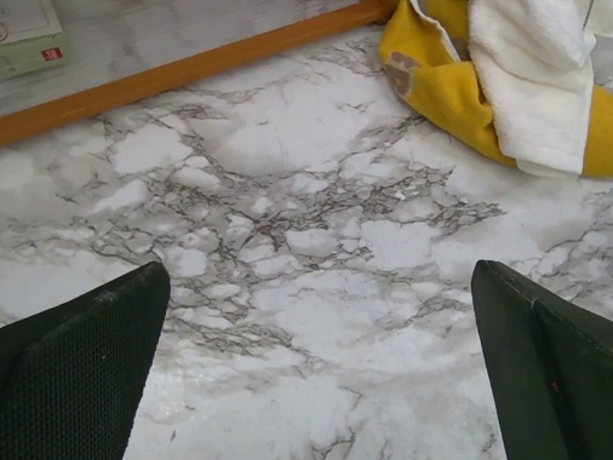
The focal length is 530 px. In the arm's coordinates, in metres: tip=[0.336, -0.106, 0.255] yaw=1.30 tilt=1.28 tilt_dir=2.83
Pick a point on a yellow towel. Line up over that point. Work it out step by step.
Yellow towel: pixel (424, 52)
Where the gripper would land: (276, 365)
Offset right in the image ~ 0.116 m
Offset up in the image ~ 0.266 m
Image right, in the arm's axes = (cos(yaw), sin(yaw)) = (cos(1.30), sin(1.30)) = (0.267, 0.964)
Image up, in the arm's axes = (-sin(yaw), cos(yaw)) = (-0.964, 0.267)
Move = offset right * image right + offset up * image up = 0.116 * (0.267, 0.964) + 0.266 * (-0.964, 0.267) = (-0.225, 0.183) m
Goal = tip + move = (0.336, -0.106) + (-0.225, 0.183) = (0.111, 0.077) m
Distance to move = sqrt((-0.225)**2 + 0.183**2) = 0.290 m
Lined up before the move (within 0.02 m)? 0.290 >= 0.02, so no
